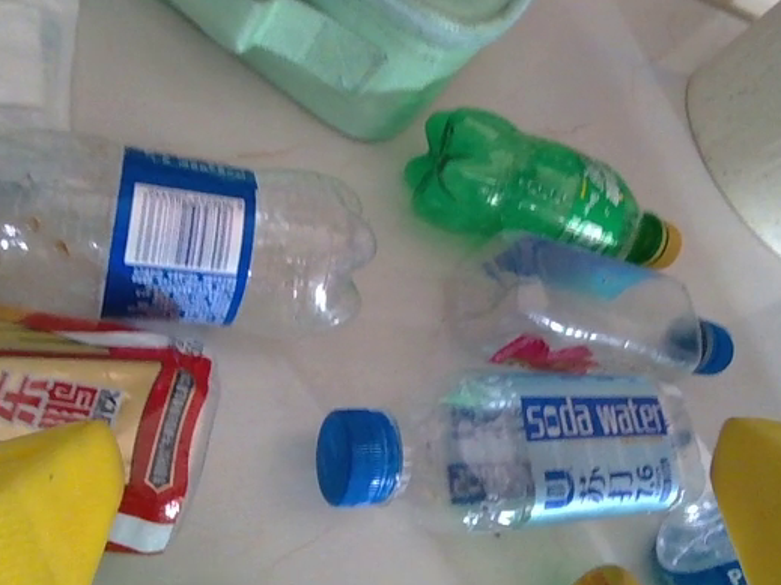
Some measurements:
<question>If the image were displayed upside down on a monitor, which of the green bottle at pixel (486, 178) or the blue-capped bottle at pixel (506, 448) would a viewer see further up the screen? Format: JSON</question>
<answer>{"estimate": "the blue-capped bottle"}</answer>
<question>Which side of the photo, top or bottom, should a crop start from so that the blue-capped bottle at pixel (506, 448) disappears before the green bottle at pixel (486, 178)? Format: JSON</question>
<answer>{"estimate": "bottom"}</answer>
